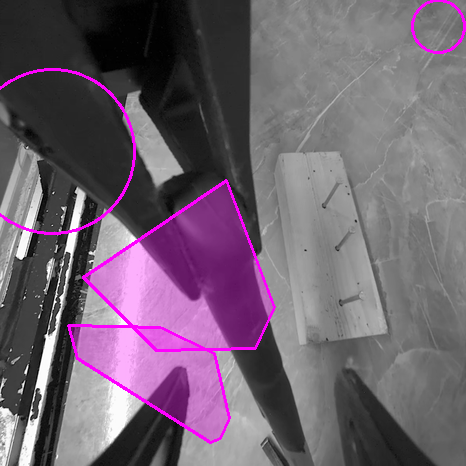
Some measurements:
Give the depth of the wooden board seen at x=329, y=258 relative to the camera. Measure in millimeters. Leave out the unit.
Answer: 271
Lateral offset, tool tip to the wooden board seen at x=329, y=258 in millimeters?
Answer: 70 right
